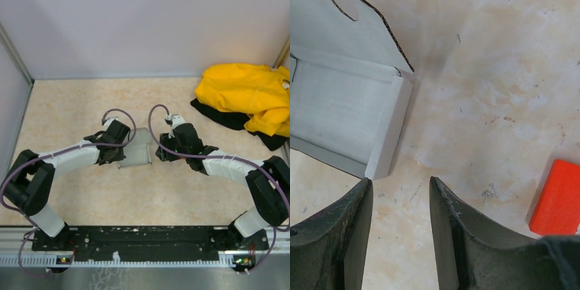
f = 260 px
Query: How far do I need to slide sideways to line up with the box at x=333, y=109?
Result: Left: 64 millimeters.
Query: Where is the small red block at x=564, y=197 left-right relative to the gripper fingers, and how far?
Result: Right: 102 millimeters.
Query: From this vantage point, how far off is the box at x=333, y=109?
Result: Approximately 237 millimeters.
